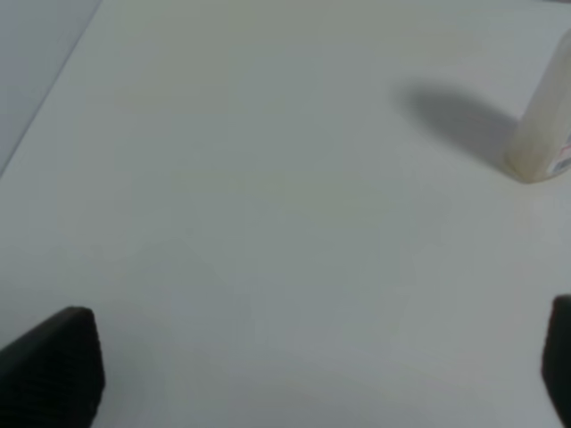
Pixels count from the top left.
Prompt: How far into the scene is the point at (388, 203), counting from the camera? Measure in mm.
Response: From where the picture was taken, the point at (388, 203) is about 441 millimeters away.

Prompt: Could you estimate how far the point at (144, 242) is from the camera? Measure in mm.
Response: The point at (144, 242) is at a depth of 412 millimeters.

Prompt: Is the point at (432, 232) more distant from the camera than 700 millimeters? (yes/no)
Response: No

